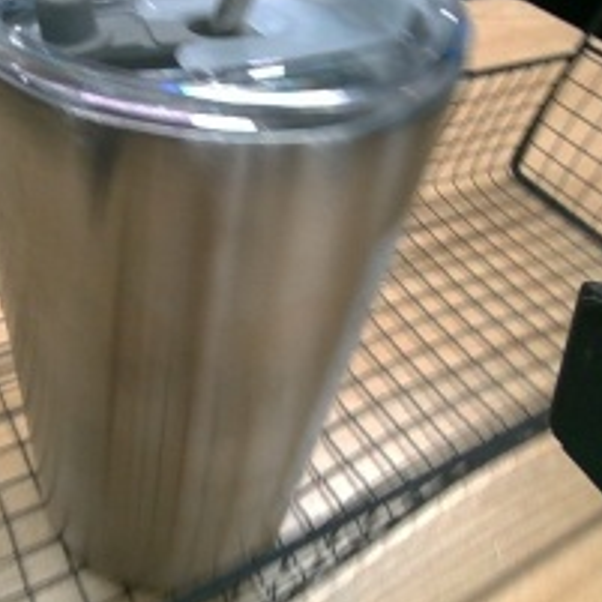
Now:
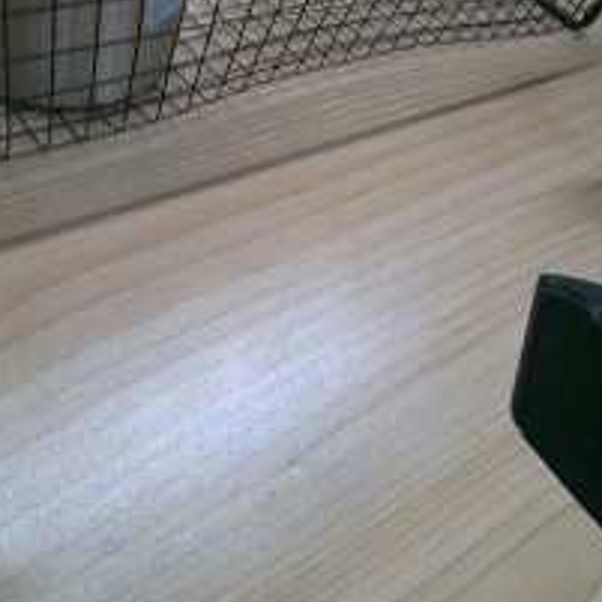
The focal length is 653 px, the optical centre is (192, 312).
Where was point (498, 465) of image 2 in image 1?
out of view
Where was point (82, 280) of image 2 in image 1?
out of view
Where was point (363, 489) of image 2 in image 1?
out of view
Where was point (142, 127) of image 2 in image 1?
[263, 595]
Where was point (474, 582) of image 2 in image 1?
out of view
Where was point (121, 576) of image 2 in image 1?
out of view
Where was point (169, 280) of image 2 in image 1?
out of view
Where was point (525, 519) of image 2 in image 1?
out of view
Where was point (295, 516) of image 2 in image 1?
out of view
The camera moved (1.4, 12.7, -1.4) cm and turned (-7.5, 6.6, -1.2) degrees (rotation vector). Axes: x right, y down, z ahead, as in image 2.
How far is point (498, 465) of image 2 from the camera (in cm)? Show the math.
In image 1: out of view, so can't triangulate
Depth by eye ≈ 17.6 cm
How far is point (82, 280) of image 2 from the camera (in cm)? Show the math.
In image 1: out of view, so can't triangulate
Depth by eye ≈ 18.7 cm
